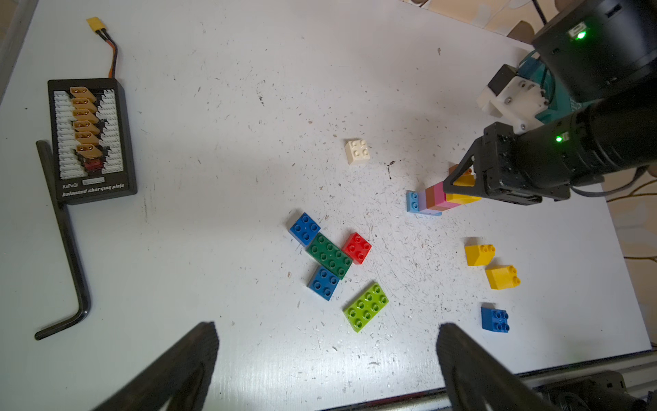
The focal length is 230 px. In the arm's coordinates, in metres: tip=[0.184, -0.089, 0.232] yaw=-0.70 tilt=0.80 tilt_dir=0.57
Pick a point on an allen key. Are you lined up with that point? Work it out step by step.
Allen key: pixel (73, 256)
Where the gripper would land if lowered straight down: (277, 296)
Offset right in the picture ≈ -0.224 m
Offset up in the picture ≈ 0.044 m
Picture right, in the arm's axes = (cos(yaw), sin(yaw)) = (cos(-0.70), sin(-0.70)) = (0.765, -0.644)
Picture up, in the arm's axes = (-sin(yaw), cos(yaw)) = (0.644, 0.765)
Move = offset right × picture right + offset up × picture up = -0.224 × (0.765, -0.644) + 0.044 × (0.644, 0.765) = (-0.143, 0.178) m
Target = tip + move = (0.184, -0.089) + (-0.143, 0.178) = (0.041, 0.089) m
Length of the move = √((-0.143)² + 0.178²) = 0.228 m
Lined up (within 0.02 m)? 0.228 ≥ 0.02, so no
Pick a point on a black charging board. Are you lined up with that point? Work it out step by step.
Black charging board: pixel (90, 138)
Where the gripper would land if lowered straight down: (277, 296)
Offset right in the picture ≈ -0.225 m
Offset up in the picture ≈ 0.168 m
Picture right, in the arm's axes = (cos(yaw), sin(yaw)) = (cos(-0.70), sin(-0.70)) = (0.765, -0.644)
Picture up, in the arm's axes = (-sin(yaw), cos(yaw)) = (0.644, 0.765)
Move = offset right × picture right + offset up × picture up = -0.225 × (0.765, -0.644) + 0.168 × (0.644, 0.765) = (-0.064, 0.273) m
Target = tip + move = (0.184, -0.089) + (-0.064, 0.273) = (0.120, 0.184) m
Length of the move = √((-0.064)² + 0.273²) = 0.280 m
Lined up (within 0.02 m)? 0.280 ≥ 0.02, so no
